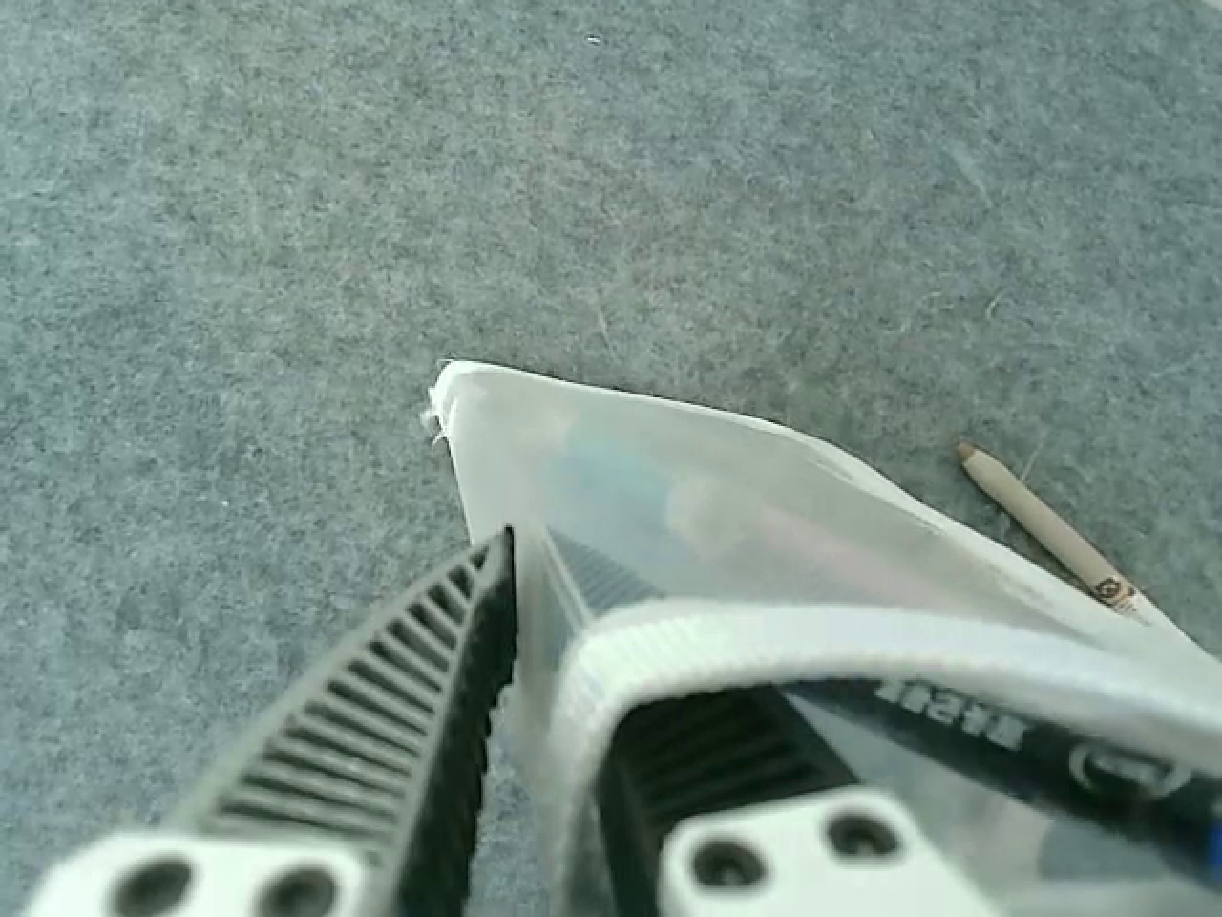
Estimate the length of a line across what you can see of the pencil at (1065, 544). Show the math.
True size ≈ 8.5 cm
Edge pixels: (960, 446), (1149, 623)
Apparent size = √((1149 - 960)² + (623 - 446)²) = 259 px
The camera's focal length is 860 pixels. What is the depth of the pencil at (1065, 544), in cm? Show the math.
Depth = focal length × true size / apparent size = 860 × 8.5 / 259 = 28.2 cm
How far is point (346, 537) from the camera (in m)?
0.266
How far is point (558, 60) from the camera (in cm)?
30.1
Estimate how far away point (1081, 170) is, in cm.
31.0
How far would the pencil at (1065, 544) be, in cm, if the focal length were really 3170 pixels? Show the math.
Depth = focal length × true size / apparent size = 3170 × 8.5 / 259 = 104.0 cm
